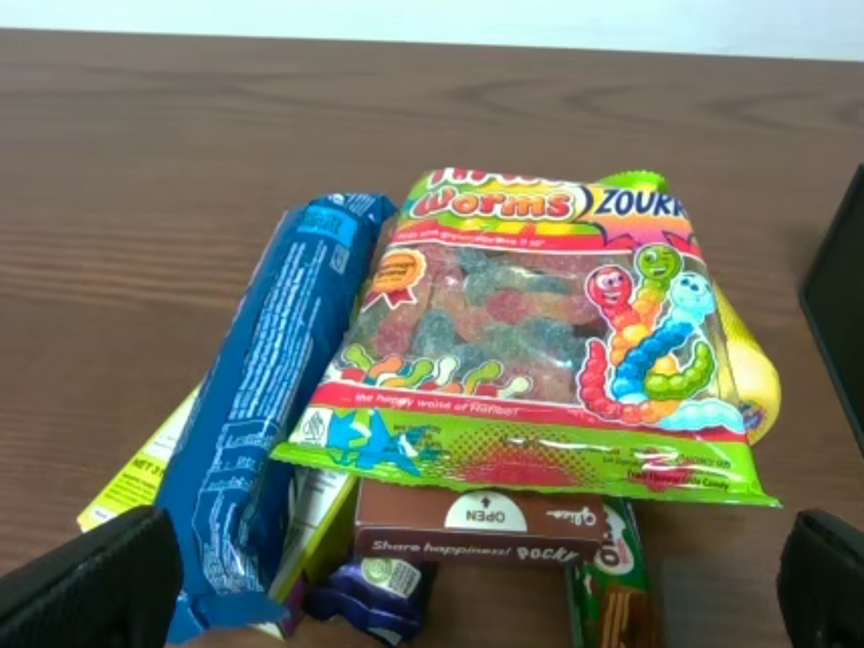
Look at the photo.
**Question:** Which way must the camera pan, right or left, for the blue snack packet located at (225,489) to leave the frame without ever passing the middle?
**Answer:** Right.

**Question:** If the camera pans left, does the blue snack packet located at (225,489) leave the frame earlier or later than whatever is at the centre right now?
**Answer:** Later.

